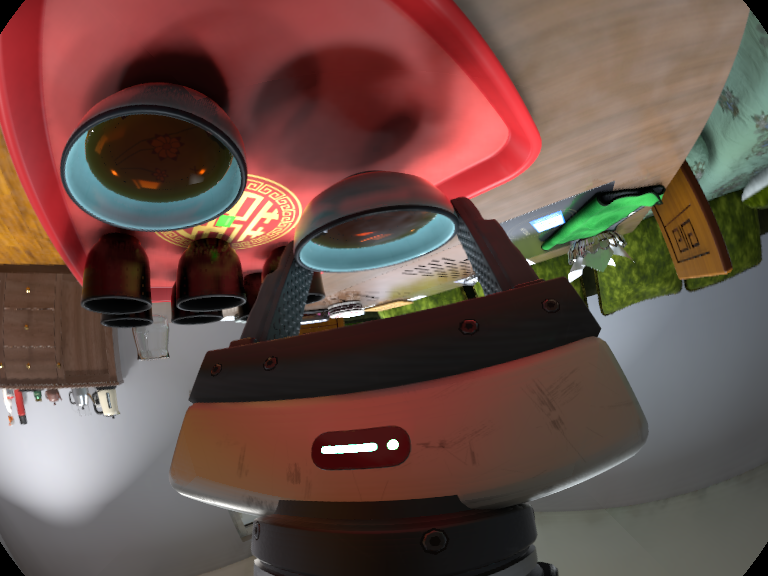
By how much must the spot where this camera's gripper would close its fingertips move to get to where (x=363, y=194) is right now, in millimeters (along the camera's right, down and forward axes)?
(-4, -4, -52)

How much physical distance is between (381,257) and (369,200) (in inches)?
3.09

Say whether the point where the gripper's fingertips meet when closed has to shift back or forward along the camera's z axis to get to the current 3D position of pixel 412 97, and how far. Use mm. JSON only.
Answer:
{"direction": "back", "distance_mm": 43}

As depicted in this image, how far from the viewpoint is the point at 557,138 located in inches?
5.85

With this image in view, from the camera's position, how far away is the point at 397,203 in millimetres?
97

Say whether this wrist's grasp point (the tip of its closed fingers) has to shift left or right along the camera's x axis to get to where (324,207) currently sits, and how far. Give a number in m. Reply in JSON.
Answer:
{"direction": "left", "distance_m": 0.020}

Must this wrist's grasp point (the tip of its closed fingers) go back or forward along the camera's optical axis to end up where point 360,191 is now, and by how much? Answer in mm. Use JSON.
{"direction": "back", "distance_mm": 51}

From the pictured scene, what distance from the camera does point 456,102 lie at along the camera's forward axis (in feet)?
0.368

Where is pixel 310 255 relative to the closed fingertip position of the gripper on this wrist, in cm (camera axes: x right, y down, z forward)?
(-3.6, 1.3, -0.5)

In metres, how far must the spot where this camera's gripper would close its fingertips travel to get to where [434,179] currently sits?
0.072

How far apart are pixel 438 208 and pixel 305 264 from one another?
7.3cm

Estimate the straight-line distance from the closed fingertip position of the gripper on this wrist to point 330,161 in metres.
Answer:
0.050

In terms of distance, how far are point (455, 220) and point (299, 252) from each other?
70 mm

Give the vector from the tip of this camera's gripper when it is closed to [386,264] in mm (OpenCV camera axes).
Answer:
(5, 16, 24)

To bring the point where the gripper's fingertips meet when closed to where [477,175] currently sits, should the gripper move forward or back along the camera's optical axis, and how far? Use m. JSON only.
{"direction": "forward", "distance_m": 0.025}

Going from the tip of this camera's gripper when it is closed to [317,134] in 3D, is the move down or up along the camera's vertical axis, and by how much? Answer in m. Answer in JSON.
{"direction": "up", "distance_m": 0.046}

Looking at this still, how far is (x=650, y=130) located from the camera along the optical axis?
12.4 centimetres

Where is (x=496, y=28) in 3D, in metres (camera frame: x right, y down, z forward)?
(0.045, -0.104, 0.069)

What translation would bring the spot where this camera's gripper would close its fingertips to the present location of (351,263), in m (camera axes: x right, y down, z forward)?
(-0.017, 0.015, 0.020)

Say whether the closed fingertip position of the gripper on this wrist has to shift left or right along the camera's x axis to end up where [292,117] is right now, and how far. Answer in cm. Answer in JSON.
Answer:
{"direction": "left", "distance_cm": 3.8}
